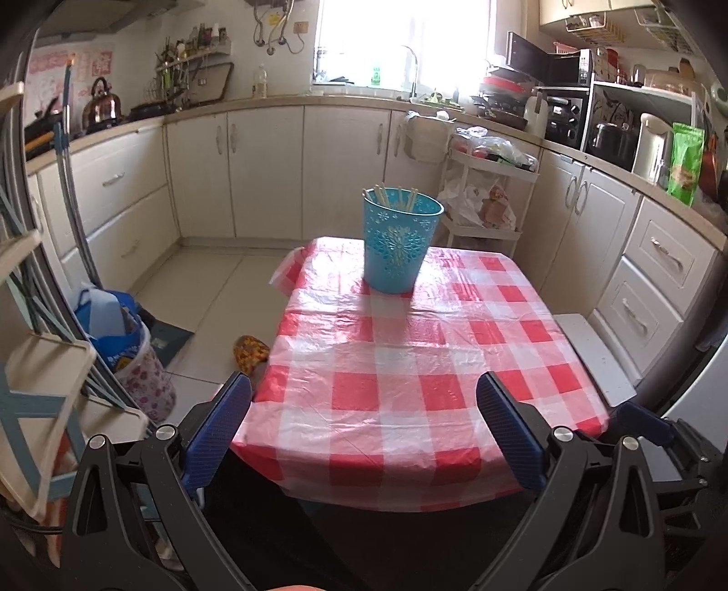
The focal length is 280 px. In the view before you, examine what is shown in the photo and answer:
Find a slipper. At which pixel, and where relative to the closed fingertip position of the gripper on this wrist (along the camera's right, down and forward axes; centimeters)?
[249,353], offset (-34.2, 14.0, 66.4)

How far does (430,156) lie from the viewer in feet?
3.280

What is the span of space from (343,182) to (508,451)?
126.5cm

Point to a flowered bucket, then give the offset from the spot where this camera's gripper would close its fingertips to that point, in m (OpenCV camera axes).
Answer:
[141, 378], offset (-0.552, 0.172, 0.389)

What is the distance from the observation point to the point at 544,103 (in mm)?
943

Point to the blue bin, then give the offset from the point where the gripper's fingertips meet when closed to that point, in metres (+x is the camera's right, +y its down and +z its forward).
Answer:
(401, 243), offset (0.061, -0.116, 0.299)

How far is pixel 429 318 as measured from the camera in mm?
453

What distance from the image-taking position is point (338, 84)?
4.347 feet

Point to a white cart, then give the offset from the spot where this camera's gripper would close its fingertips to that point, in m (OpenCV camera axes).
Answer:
[485, 196], offset (0.475, -0.419, 0.830)

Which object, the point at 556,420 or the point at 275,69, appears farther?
the point at 275,69

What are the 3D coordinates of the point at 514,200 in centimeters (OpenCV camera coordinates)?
(71.1, -44.6, 111.8)

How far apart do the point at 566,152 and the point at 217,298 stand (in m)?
1.631

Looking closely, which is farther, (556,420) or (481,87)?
(481,87)

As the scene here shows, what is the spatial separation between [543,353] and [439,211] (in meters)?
0.304

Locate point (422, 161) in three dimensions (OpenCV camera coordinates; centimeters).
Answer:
(24.7, -54.4, 102.8)

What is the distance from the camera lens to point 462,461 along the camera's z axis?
253 mm

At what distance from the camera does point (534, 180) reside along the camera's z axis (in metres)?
0.915

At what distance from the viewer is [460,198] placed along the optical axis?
0.974 metres

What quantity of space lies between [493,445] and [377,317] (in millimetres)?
259

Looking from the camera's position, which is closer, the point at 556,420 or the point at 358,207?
the point at 556,420

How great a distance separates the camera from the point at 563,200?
915 mm

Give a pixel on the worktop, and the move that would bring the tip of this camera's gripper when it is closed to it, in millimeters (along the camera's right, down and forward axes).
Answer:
(410, 373), offset (64, 68, 227)
